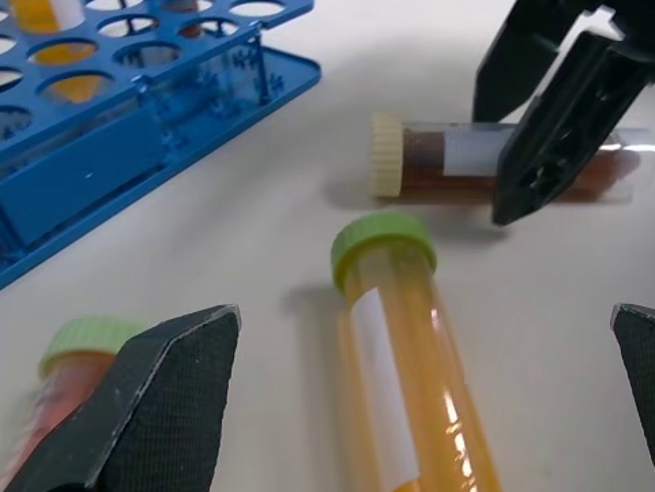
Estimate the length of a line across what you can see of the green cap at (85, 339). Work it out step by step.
True span ≈ 2.3 cm
Edge pixels: (45, 352), (136, 323)
Apparent span = √((136 - 45)² + (352 - 323)²) = 96 px
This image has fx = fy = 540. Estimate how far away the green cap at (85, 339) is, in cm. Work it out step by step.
Depth = focal length × true span / apparent span = 540 × 2.3 / 96 = 12.9 cm
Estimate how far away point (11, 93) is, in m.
0.20
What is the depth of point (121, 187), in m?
0.23
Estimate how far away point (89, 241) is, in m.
0.21
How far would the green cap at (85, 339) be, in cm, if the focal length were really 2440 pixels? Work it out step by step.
Depth = focal length × true span / apparent span = 2440 × 2.3 / 96 = 58.5 cm
